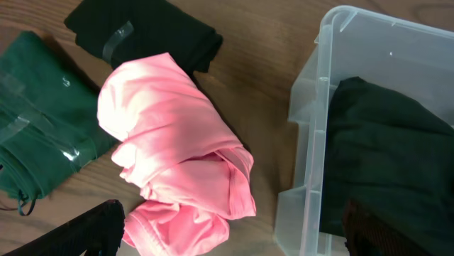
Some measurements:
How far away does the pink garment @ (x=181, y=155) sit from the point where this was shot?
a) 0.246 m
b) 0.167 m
a
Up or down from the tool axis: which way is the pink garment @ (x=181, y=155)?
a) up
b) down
b
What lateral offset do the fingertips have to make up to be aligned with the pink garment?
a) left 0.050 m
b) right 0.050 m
a
